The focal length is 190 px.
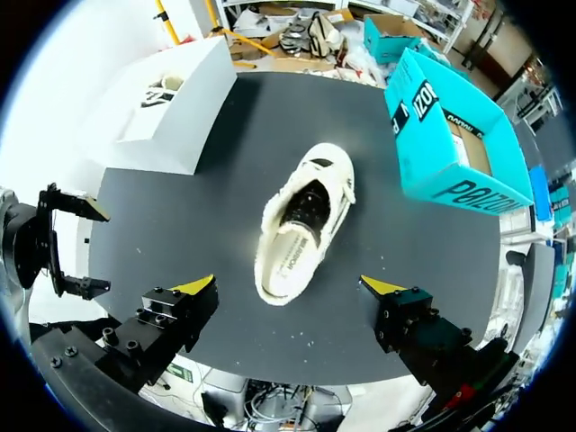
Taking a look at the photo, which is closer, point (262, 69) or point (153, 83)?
point (153, 83)

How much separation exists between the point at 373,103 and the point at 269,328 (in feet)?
1.69

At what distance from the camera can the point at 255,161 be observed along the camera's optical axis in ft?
1.10

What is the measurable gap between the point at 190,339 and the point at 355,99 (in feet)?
1.58

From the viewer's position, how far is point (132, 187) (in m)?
0.34

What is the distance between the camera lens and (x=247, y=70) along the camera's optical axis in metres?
1.33

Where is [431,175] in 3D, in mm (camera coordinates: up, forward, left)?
(57, 223, -213)

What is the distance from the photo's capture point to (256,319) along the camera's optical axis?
0.918 ft

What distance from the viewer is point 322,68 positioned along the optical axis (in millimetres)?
1229

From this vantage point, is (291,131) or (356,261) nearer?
(356,261)

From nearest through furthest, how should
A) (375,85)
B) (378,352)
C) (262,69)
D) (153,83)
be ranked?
(378,352), (153,83), (375,85), (262,69)

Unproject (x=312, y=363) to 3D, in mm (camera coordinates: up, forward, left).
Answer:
(-265, 260, -41)

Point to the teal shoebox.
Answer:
(450, 135)

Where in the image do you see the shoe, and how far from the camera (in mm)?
(302, 230), 220 mm

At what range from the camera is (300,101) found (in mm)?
365

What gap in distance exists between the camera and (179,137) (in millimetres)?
264

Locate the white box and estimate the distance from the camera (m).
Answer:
[180,108], 0.240 m

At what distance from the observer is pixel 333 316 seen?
0.910 feet

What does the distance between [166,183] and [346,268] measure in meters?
0.39

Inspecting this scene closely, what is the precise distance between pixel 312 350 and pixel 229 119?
482 mm
